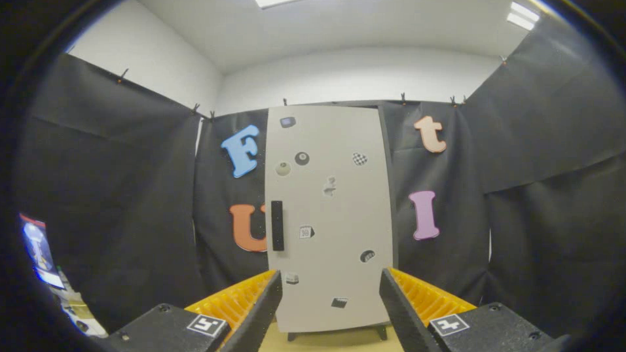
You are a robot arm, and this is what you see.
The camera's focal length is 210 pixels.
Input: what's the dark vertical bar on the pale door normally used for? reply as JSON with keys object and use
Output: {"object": "door handle", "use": "pulling the door open or closed"}
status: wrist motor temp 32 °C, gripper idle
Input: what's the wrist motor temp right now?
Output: The wrist motor is at 32 °C.
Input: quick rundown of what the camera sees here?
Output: A pale upright cabinet or toy fridge with a dark handle and small stickers or magnets on its door stands in front of black sheeting. Colourful letters hang on either side: a blue F and an orange U on the left, an orange t and a purple I on the right. Two gripper fingers with yellow-orange ribbed pads and black-and-white markers reach in from the bottom.
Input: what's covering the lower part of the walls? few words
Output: black fabric or sheeting
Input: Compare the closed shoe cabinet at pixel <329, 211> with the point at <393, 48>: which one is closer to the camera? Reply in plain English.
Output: The closed shoe cabinet at pixel <329, 211>, it seems.
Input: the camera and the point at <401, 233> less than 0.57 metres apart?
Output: no
